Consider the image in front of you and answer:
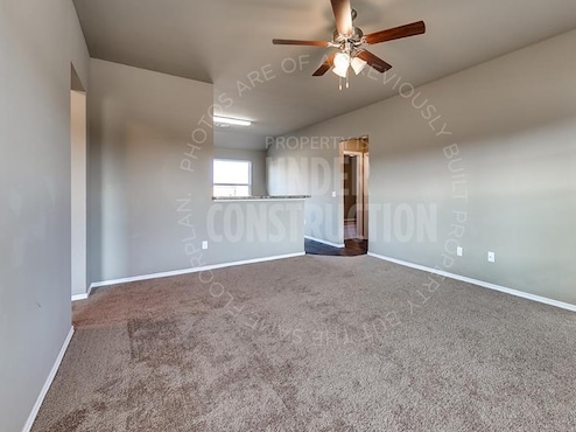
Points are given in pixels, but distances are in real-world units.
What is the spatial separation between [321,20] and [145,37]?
5.85 feet

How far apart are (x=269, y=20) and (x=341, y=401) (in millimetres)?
2898

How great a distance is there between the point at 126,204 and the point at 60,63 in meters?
1.97

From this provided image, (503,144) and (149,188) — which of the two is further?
(149,188)

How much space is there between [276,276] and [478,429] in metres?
2.83

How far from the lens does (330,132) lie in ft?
19.2

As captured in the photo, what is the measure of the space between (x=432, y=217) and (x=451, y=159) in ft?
2.75

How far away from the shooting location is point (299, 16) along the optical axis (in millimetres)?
2445

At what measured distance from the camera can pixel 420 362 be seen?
6.19 feet

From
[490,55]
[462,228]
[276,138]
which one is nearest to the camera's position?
[490,55]

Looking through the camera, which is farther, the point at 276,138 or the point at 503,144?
the point at 276,138

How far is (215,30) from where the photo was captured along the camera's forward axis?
9.17 ft

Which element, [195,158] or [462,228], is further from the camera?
[195,158]

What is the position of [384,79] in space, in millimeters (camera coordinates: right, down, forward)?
(1307, -1830, 3730)

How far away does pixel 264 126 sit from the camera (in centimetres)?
671

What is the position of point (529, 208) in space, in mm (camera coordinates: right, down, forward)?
(2550, -80, 2811)

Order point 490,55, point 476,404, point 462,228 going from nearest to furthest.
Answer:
1. point 476,404
2. point 490,55
3. point 462,228

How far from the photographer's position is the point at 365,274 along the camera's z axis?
3893mm

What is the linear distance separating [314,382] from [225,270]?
273 cm

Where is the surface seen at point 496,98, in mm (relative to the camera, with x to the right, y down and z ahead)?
(2373, -1333, 3016)

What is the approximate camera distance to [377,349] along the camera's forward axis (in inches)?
81.5

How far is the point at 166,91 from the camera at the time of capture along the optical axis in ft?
13.1

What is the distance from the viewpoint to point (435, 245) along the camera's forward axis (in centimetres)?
386
